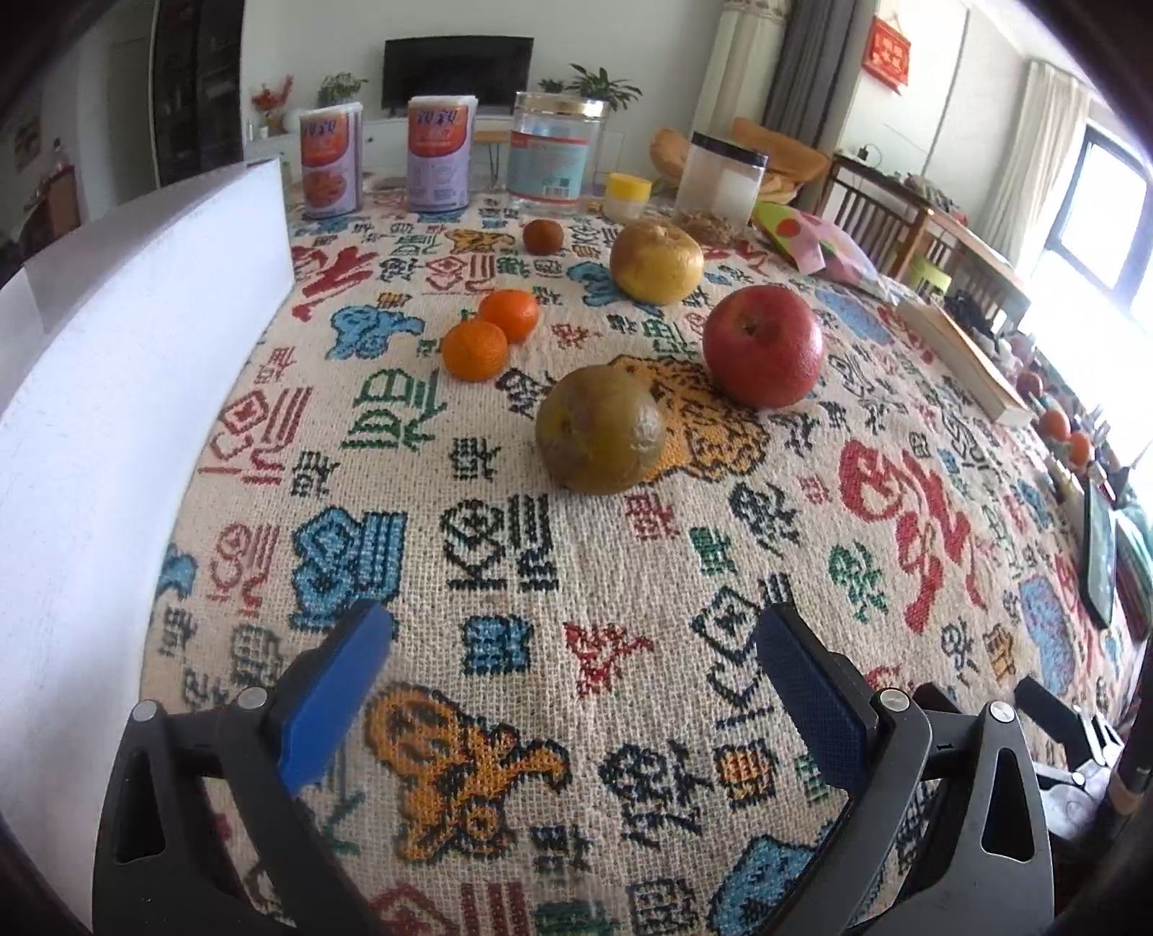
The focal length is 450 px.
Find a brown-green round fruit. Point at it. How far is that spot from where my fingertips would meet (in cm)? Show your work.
Where the fingertips would meet: pixel (570, 592), depth ≈ 13.1 cm
Brown-green round fruit: pixel (598, 424), depth ≈ 15.0 cm
Ahead = object depth − fingertip depth = 15.0 − 13.1 = 1.9 cm
Right of the fingertips ≈ 1.0 cm
Down from the fingertips ≈ -5.2 cm
Total distance = √(ahead² + right² + down²) = √(1.9² + 1.0² + (-5.2)²) = 5.6 cm
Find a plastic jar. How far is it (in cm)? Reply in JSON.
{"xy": [554, 141], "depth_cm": 32.3}
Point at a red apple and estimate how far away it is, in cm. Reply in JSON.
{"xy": [762, 336], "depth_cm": 19.5}
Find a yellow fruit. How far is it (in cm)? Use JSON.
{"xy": [658, 264], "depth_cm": 25.7}
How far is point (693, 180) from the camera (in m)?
0.382
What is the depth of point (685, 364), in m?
0.250
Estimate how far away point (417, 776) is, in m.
0.103
